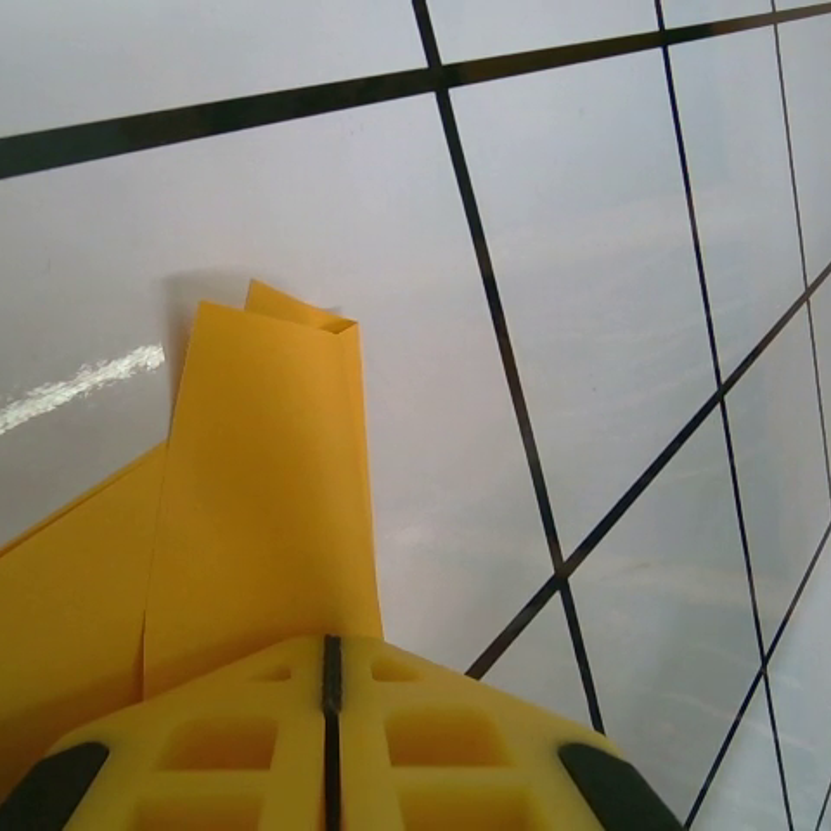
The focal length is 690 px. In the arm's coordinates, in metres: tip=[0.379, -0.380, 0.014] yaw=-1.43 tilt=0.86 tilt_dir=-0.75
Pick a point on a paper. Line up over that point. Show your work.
Paper: at (224, 546)
Spot straight below the gripper: (306, 659)
Offset right in the image ≈ -0.015 m
Offset up in the image ≈ 0.017 m
Image right, in the arm's axes = (cos(yaw), sin(yaw)) = (cos(-1.43), sin(-1.43)) = (0.140, -0.990)
Image up, in the arm's axes = (-sin(yaw), cos(yaw)) = (0.990, 0.140)
Move = offset right * image right + offset up * image up = -0.015 * (0.140, -0.990) + 0.017 * (0.990, 0.140) = (0.015, 0.017) m
Target = tip + move = (0.379, -0.380) + (0.015, 0.017) = (0.394, -0.363) m
Distance to move = sqrt(0.015^2 + 0.017^2) = 0.023 m
Already lined up (within 0.02 m)? 0.023 >= 0.02, so no
